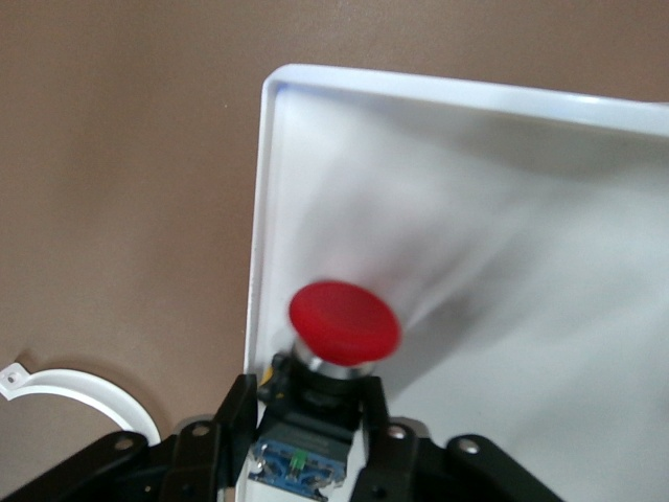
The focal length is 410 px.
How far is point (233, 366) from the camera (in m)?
0.357
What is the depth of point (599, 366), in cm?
16.2
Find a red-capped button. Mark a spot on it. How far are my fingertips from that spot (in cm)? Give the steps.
Where the fingertips would meet: at (310, 399), depth ≈ 16.4 cm
Red-capped button: at (342, 321), depth ≈ 13.8 cm
Ahead = object depth - fingertip depth = 13.8 - 16.4 = -2.6 cm
Right of the fingertips ≈ 1.3 cm
Down from the fingertips ≈ -3.6 cm
Total distance = √(ahead² + right² + down²) = √((-2.6)² + 1.3² + (-3.6)²) = 4.6 cm
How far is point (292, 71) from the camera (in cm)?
12.3
